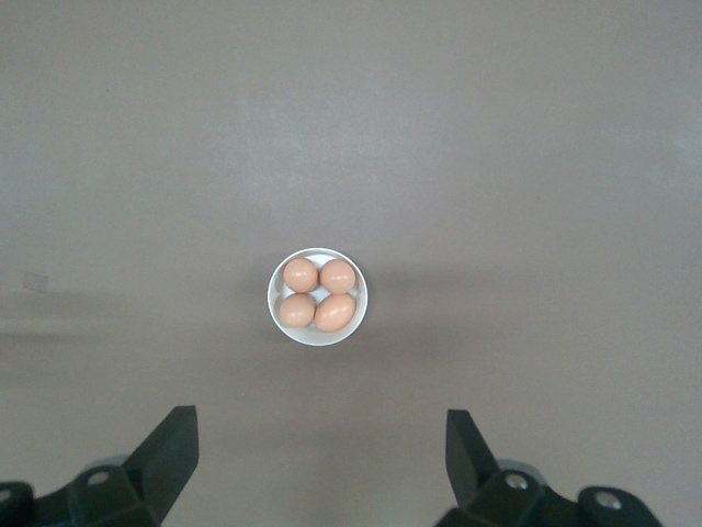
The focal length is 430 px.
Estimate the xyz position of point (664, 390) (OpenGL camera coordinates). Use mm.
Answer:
(427, -172, -578)

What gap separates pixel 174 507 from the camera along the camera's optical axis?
23.30 inches

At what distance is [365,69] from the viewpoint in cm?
51.5

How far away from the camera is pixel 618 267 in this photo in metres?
0.55

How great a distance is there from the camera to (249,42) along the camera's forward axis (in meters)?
0.51

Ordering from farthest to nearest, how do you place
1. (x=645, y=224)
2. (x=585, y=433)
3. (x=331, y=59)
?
(x=585, y=433) → (x=645, y=224) → (x=331, y=59)

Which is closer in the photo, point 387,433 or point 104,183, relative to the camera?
point 104,183

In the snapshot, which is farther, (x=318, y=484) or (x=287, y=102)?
(x=318, y=484)

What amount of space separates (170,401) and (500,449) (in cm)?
45.7

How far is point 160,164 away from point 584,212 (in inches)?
21.28

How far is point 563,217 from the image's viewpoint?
54.4 centimetres

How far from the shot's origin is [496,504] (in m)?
0.10

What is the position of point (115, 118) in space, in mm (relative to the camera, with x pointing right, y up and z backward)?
(-292, 181, -517)

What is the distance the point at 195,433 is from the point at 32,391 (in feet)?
1.85

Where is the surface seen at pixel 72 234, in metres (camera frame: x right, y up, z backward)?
(-0.357, 0.039, -0.535)

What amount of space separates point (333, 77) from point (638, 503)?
514 millimetres

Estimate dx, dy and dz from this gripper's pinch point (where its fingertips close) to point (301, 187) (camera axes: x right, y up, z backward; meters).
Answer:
(-0.055, 0.157, -0.369)

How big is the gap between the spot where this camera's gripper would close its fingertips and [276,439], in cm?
46.2

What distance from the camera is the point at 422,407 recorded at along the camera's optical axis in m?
0.58

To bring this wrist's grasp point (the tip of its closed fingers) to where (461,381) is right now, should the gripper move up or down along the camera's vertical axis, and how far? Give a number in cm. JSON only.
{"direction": "down", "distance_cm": 9.7}

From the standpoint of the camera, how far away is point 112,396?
0.56 m

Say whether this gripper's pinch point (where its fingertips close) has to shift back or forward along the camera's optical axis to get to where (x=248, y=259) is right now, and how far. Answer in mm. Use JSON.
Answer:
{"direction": "forward", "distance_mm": 380}

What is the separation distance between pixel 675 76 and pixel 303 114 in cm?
46.3

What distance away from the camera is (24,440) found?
571mm

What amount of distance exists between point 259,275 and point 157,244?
135 mm

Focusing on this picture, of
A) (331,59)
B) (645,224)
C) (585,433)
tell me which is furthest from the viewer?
(585,433)

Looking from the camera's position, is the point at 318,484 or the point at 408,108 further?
the point at 318,484
